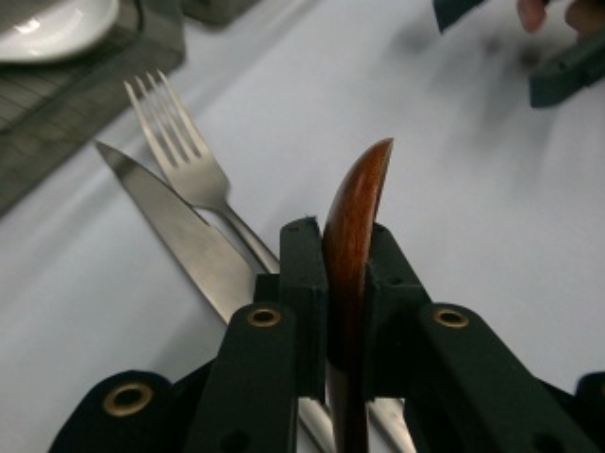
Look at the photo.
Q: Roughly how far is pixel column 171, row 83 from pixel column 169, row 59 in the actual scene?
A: around 1.2 centimetres
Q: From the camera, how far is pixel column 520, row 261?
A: around 18.4 centimetres
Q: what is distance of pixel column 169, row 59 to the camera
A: around 21.2 centimetres
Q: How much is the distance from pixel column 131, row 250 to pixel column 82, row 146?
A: around 5.9 centimetres
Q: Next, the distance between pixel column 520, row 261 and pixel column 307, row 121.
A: around 12.2 centimetres
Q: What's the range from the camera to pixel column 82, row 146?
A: around 18.2 centimetres
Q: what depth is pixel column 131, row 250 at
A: around 16.1 centimetres
